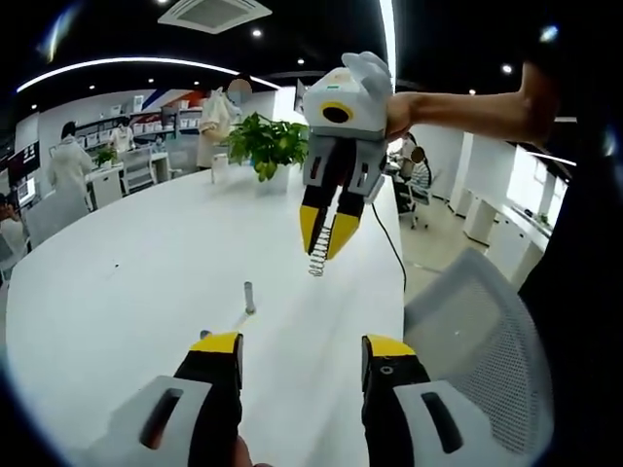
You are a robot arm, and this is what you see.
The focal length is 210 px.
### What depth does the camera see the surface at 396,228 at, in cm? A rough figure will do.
66

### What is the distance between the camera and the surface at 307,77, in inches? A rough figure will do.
176

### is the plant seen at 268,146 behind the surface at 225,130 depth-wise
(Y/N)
N

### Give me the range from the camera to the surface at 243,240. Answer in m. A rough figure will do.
0.48

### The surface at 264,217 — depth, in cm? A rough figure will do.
62

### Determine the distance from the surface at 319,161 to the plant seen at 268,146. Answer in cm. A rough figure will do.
58

